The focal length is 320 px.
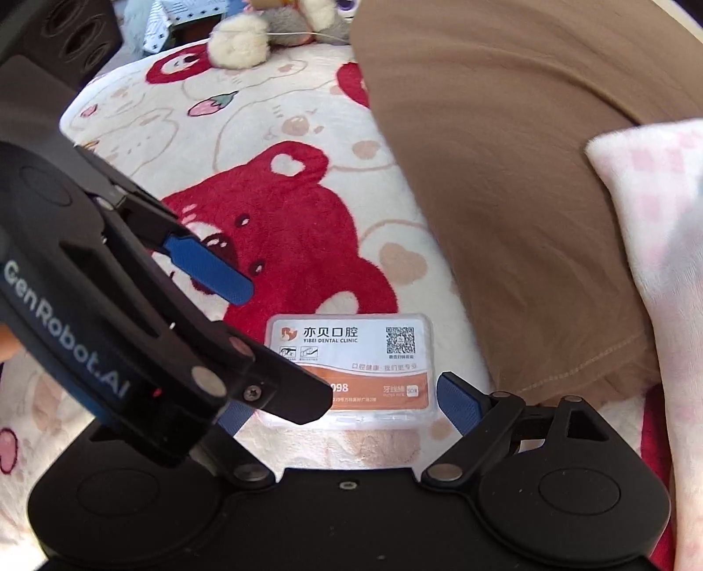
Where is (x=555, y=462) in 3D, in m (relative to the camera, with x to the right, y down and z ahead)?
(0.044, 0.034, 0.053)

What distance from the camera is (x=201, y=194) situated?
0.258 m

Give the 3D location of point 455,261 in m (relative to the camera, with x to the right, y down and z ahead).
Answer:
(0.069, -0.027, 0.201)

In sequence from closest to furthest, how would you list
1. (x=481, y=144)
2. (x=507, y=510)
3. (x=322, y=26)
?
(x=507, y=510)
(x=481, y=144)
(x=322, y=26)

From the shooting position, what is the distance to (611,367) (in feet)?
0.393

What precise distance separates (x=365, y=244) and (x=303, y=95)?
0.275 m

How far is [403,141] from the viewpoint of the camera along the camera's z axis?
10.11 inches

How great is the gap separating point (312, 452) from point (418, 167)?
0.215 m

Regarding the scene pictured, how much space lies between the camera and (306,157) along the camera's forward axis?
0.924 feet

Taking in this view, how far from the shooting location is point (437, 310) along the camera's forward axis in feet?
0.648

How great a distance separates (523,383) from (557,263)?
65 mm

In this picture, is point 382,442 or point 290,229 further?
point 290,229

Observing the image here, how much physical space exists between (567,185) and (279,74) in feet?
1.492

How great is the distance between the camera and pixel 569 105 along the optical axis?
0.138m

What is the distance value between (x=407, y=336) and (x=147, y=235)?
13.4 cm

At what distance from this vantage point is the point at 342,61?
0.422m

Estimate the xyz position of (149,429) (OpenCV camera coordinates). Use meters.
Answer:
(-0.034, 0.021, 0.046)

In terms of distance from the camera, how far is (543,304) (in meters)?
0.150

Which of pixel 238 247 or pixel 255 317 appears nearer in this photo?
pixel 255 317

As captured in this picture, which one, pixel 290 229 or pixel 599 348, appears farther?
pixel 290 229

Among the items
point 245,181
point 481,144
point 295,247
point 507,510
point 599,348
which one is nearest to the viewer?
point 507,510

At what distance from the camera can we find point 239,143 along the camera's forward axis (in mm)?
301

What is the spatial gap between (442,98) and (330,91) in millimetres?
212
